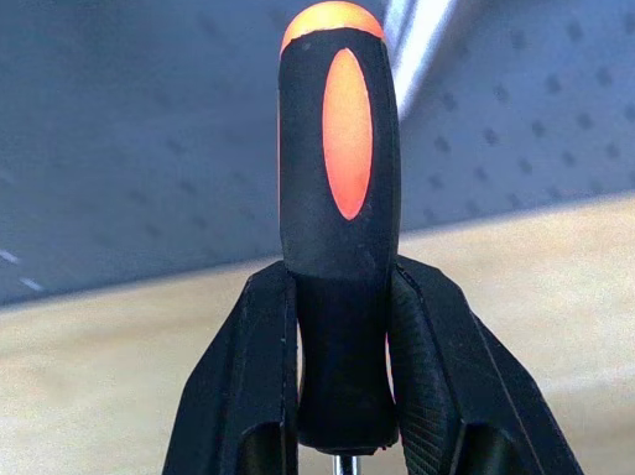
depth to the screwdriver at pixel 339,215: 8.6cm
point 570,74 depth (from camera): 24.8cm
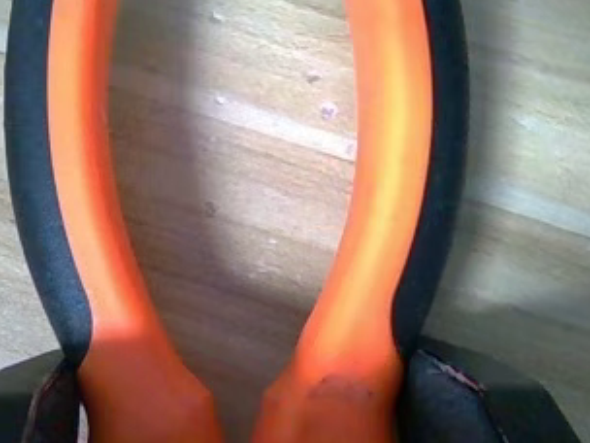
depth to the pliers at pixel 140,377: 9.0cm
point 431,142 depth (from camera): 9.5cm
